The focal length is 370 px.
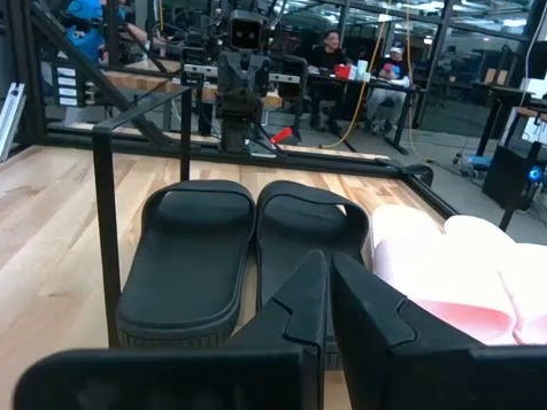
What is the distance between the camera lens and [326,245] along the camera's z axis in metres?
0.342

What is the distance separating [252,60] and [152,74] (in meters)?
1.298

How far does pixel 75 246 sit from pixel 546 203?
380.2cm

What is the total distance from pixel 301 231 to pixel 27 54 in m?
0.592

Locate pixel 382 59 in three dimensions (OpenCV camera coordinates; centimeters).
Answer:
(132.9, -178.4, 448.1)

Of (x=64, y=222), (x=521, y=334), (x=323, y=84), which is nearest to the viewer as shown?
(x=521, y=334)

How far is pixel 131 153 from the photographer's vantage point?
28.78 inches

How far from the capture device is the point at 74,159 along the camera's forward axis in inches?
26.35

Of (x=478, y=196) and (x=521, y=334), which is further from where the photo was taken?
(x=478, y=196)

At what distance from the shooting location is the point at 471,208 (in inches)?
119.02

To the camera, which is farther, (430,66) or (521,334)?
(430,66)

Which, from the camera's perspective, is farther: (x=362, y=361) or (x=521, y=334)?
(x=521, y=334)

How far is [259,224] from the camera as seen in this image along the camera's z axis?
0.343m

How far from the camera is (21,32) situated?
629 millimetres

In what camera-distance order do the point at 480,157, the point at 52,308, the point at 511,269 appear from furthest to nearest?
1. the point at 480,157
2. the point at 52,308
3. the point at 511,269

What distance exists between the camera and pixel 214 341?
27.2 cm

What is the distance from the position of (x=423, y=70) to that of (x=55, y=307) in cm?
505.6

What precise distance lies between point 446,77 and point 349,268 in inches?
208.32

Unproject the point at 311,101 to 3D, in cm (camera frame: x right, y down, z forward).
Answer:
(48.2, -128.1, 462.0)

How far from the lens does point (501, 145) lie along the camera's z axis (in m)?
3.356

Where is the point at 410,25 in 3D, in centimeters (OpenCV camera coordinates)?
(167.7, -218.9, 443.4)

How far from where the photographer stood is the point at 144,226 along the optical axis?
0.353 metres

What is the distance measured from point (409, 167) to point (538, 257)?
51.8cm
